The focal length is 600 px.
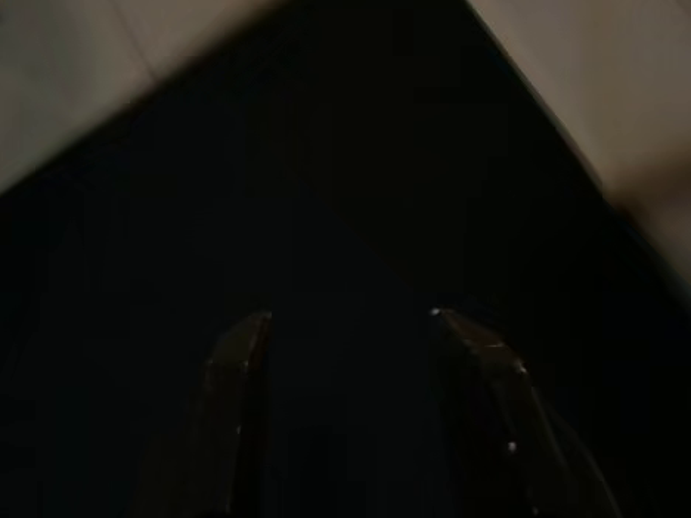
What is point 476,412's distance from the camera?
3.25 inches

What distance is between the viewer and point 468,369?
3.43 inches

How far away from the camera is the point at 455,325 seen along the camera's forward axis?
0.315ft

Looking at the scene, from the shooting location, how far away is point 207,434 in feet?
0.23

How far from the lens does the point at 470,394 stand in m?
0.09

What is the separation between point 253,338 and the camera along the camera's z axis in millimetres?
90

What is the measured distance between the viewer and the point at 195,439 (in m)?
0.07

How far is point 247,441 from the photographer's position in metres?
0.07
